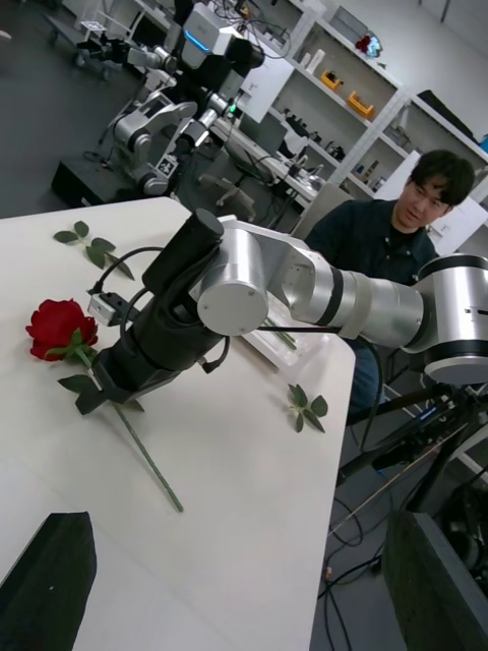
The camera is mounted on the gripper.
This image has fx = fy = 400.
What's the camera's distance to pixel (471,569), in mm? 1844 millimetres.
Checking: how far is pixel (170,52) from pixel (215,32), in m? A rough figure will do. 0.34 metres.
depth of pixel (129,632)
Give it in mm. 362 millimetres.
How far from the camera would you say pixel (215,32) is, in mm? 1890 millimetres.
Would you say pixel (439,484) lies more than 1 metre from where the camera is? Yep.
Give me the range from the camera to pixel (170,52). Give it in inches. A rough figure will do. 83 inches.
